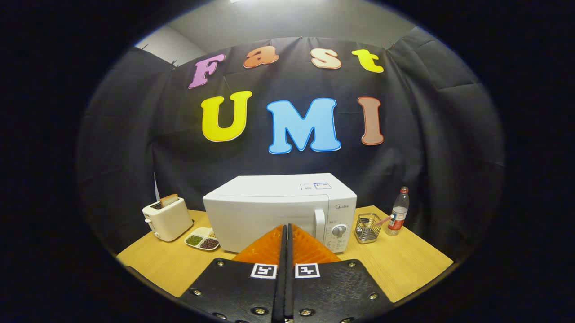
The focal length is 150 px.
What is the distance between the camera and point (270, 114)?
665 millimetres

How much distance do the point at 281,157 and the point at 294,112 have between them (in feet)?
0.839

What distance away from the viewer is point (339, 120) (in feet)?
2.117

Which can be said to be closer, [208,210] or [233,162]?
[208,210]

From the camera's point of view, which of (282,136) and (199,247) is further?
(282,136)

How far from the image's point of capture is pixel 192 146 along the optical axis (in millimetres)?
669

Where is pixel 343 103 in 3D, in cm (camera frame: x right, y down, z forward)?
(25.5, -36.2, 62.9)

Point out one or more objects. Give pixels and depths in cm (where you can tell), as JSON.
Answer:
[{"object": "plastic bottle", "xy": [398, 211], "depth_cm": 36.0}, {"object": "wire mesh holder", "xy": [367, 228]}, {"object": "wooden table", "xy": [404, 264]}, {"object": "white microwave", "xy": [269, 211], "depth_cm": 31.1}, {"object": "white toaster", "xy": [167, 219]}]

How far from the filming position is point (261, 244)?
102mm

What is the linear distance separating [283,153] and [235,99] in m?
0.420

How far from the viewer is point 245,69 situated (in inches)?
25.05

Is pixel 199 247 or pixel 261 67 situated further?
pixel 261 67

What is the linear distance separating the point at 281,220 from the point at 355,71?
35.11 inches

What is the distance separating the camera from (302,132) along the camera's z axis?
26.35 inches

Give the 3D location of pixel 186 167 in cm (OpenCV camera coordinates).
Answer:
(-58.9, -0.3, 67.7)

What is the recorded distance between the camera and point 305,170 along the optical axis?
2.282ft

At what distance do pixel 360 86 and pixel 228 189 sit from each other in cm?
80.9

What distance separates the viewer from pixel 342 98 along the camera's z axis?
625mm
